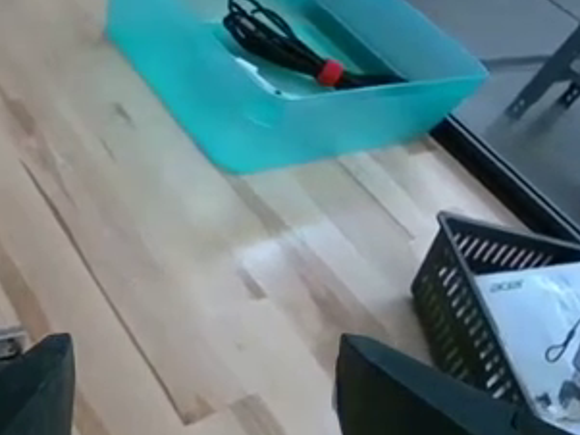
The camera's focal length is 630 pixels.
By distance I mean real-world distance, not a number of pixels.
The distance separating pixel column 247, row 52 and pixel column 494, row 310 is roughly 11.3 inches.
The distance separating pixel column 141, row 295 and pixel column 322, row 43 is roughly 14.8 inches.
The distance separating pixel column 361, row 403 and pixel column 180, row 212 is roughly 10.6 inches.
When pixel column 141, row 295 and pixel column 457, row 168 are compared by camera distance, the farther is pixel column 457, row 168.
